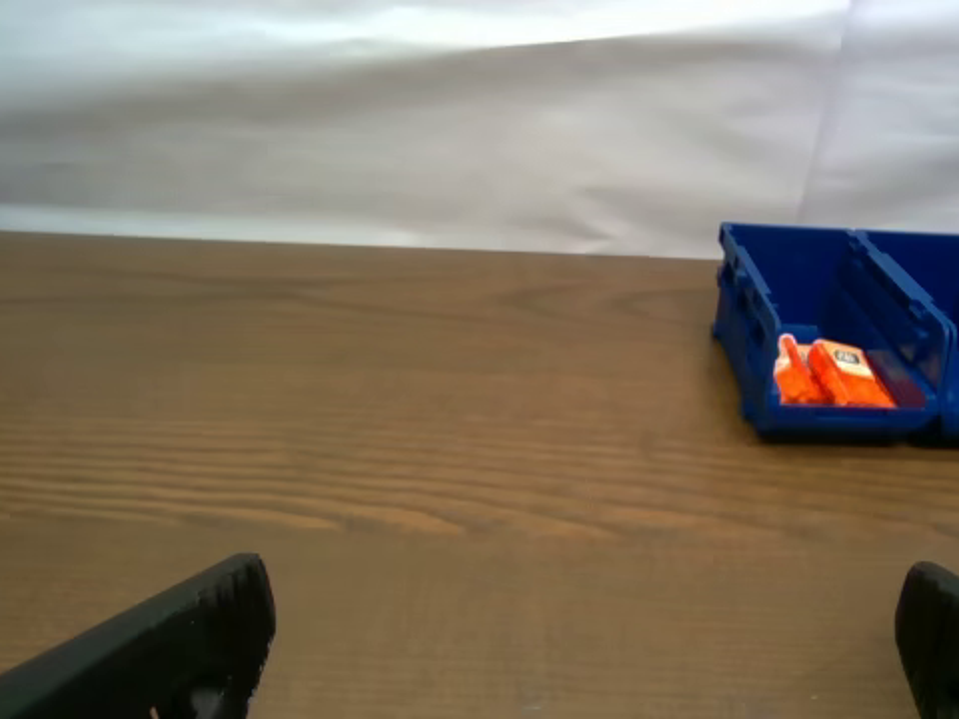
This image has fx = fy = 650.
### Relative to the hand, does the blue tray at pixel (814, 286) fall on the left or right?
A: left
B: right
B

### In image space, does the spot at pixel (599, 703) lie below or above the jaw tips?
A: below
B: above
A

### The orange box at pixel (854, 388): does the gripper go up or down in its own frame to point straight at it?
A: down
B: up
A

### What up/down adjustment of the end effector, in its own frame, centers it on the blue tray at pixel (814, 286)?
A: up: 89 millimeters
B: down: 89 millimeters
B

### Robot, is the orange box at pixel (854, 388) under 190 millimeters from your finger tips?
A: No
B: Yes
A

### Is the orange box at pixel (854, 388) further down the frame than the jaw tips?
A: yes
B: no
B

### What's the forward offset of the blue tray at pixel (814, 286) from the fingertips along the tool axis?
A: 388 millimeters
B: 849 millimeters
A

